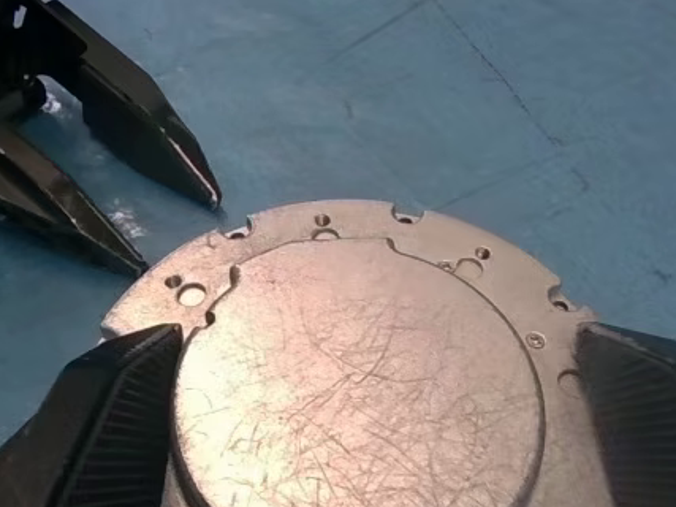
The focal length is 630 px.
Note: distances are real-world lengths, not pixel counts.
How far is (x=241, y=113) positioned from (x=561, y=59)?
0.389ft

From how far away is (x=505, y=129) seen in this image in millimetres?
207

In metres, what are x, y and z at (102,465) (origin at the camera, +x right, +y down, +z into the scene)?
(-0.027, 0.024, 0.069)

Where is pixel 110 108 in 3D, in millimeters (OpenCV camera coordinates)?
(-66, -42, 180)

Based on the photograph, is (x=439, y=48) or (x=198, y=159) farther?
(x=439, y=48)

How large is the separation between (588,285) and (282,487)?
11.7 cm

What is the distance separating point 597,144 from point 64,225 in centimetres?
16.2

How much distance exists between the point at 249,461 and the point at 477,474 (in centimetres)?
3.1

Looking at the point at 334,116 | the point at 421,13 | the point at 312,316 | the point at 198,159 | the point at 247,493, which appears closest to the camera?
the point at 247,493

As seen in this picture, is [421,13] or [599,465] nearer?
[599,465]

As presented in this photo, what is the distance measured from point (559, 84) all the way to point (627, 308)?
0.093 meters

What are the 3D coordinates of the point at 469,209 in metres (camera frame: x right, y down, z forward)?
(0.039, -0.013, 0.185)

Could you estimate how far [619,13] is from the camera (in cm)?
25.6

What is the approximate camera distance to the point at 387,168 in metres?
0.195

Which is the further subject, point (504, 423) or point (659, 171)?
point (659, 171)

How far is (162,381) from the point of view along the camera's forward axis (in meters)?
0.092

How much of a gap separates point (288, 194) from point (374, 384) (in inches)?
3.99

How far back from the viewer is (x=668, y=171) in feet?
0.649

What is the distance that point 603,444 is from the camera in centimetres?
9.1

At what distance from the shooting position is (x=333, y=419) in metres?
0.090

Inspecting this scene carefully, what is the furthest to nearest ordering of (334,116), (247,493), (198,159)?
(334,116), (198,159), (247,493)

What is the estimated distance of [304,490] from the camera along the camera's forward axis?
8.3 centimetres

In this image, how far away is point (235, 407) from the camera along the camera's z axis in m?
0.092
